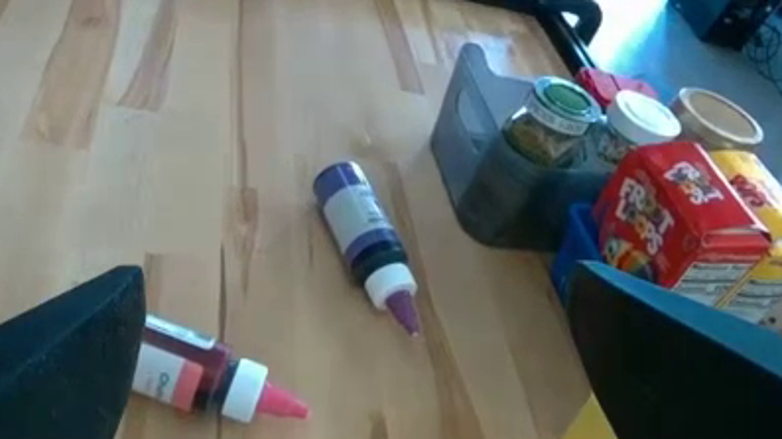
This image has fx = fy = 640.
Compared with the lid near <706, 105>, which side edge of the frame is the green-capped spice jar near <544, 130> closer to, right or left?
left
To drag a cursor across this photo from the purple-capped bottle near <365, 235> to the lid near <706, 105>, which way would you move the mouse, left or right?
right
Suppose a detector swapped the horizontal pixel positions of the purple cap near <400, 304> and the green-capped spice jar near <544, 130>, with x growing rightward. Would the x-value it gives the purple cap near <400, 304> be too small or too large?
too large
